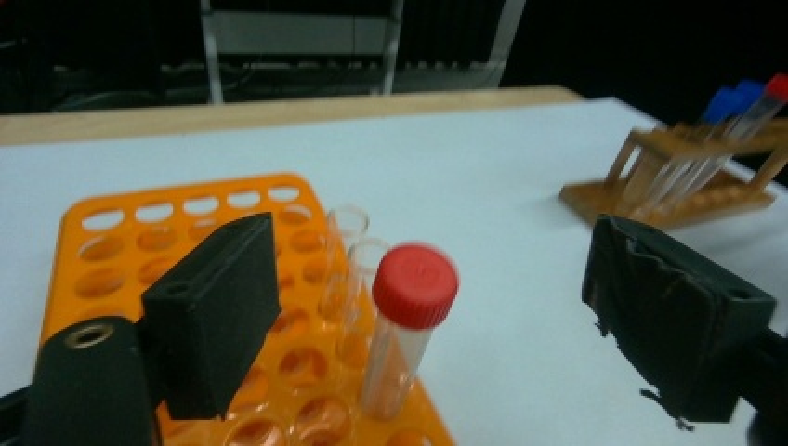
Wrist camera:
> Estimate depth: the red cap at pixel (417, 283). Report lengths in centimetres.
That's 9 centimetres.
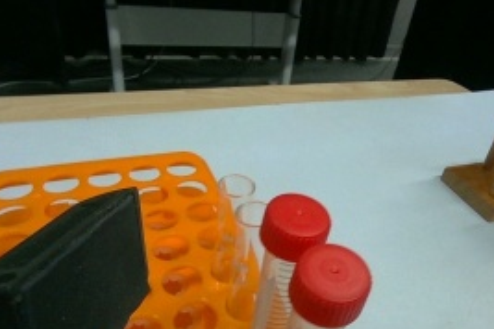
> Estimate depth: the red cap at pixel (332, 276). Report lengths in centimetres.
That's 10 centimetres.
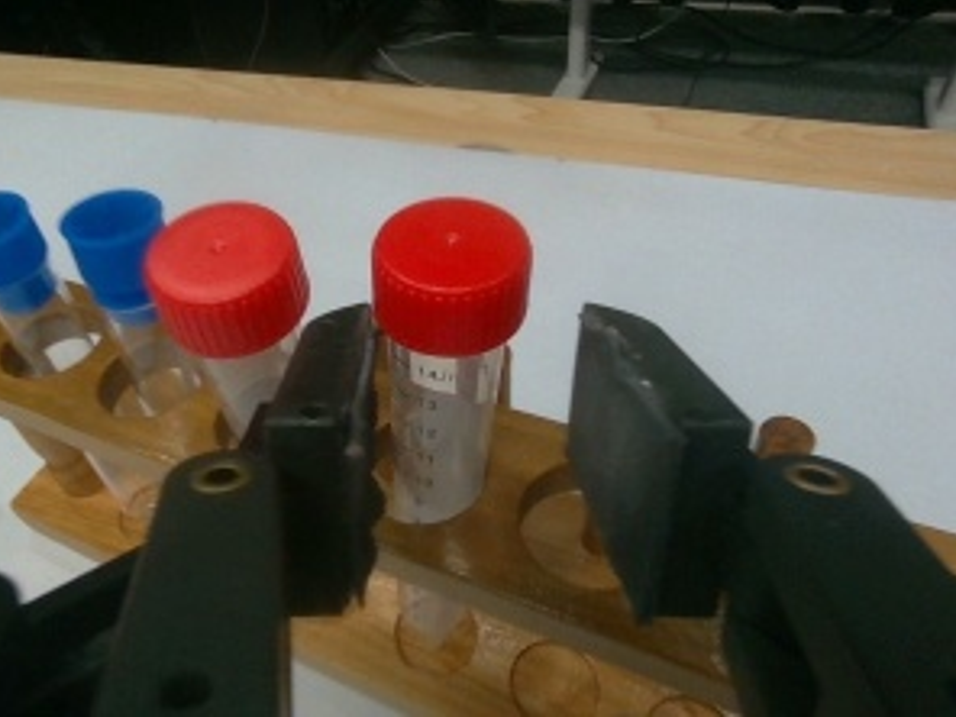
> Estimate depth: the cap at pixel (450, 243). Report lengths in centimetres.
That's 8 centimetres.
